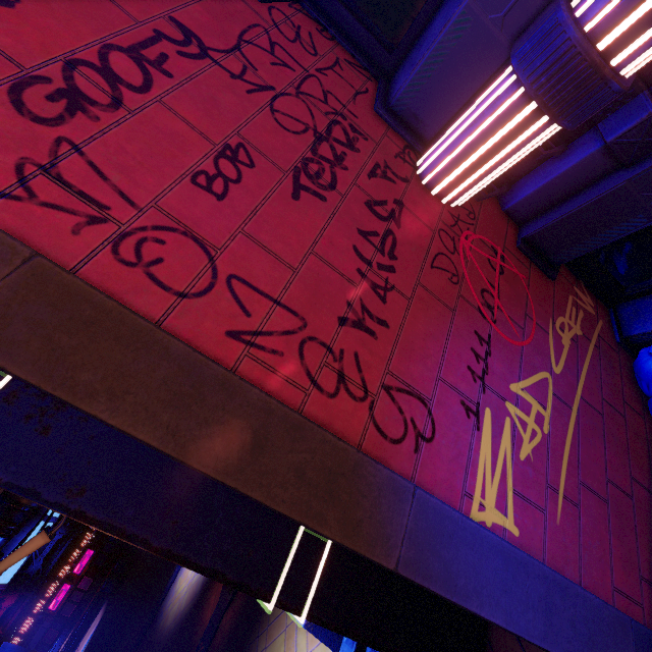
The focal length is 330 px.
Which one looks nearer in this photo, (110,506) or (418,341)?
(418,341)

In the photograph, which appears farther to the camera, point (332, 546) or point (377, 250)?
point (332, 546)

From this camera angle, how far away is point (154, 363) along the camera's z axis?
64.9 inches

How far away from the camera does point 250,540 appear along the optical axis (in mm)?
3605

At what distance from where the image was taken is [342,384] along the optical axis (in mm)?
2326

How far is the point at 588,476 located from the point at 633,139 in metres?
3.43

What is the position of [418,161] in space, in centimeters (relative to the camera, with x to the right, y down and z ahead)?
(105, -188, 372)

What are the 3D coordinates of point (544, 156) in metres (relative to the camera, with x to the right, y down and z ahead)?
(2.25, -1.74, 3.35)

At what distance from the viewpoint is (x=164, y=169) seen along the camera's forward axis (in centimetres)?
220

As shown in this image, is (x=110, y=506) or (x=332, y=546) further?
(x=332, y=546)

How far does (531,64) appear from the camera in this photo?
99.9 inches

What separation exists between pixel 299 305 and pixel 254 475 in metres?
1.16

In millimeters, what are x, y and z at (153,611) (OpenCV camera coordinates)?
(-8947, 14806, 16891)

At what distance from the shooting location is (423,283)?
122 inches

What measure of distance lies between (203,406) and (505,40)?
3909 millimetres

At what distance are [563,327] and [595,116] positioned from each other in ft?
7.63

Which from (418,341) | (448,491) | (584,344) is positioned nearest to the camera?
(448,491)

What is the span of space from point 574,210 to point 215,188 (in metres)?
3.93

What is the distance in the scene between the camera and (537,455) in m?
3.10

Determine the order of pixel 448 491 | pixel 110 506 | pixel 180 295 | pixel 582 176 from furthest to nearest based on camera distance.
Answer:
1. pixel 582 176
2. pixel 110 506
3. pixel 448 491
4. pixel 180 295

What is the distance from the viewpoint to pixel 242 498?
12.1 ft

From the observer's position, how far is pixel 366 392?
240 centimetres

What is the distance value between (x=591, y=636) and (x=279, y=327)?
3.32 metres
